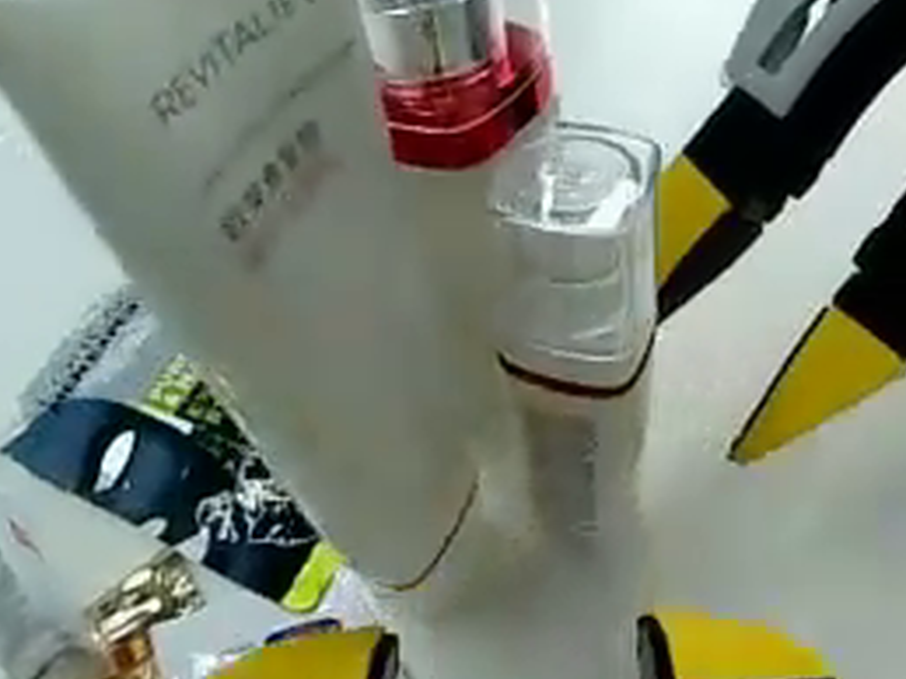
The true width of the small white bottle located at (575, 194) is 0.03 m.
